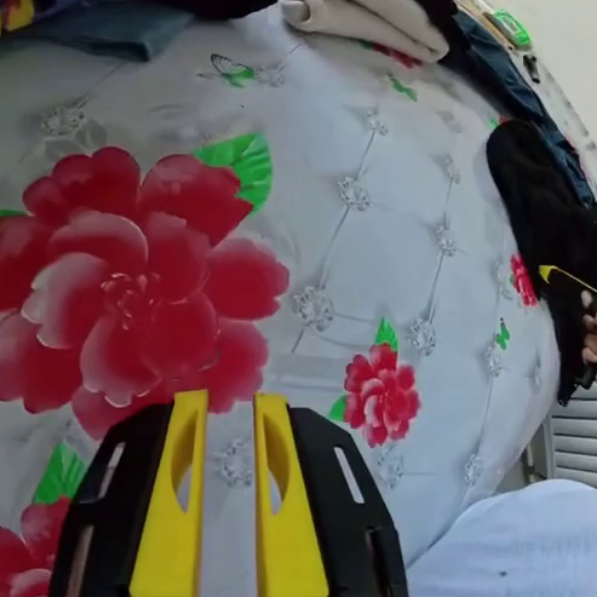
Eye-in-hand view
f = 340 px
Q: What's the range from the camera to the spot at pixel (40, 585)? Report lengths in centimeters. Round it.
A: The camera is 13 centimeters from the spot at pixel (40, 585).
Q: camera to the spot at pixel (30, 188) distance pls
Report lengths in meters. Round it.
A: About 0.19 meters.
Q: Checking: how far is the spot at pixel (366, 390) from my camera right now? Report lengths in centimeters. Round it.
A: It's about 26 centimeters away.
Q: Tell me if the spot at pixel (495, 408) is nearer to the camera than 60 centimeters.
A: yes
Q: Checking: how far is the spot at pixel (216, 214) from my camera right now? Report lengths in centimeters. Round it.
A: 25 centimeters from the camera.
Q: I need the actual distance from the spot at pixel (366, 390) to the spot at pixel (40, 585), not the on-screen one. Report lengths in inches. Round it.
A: About 11 inches, straight-line.
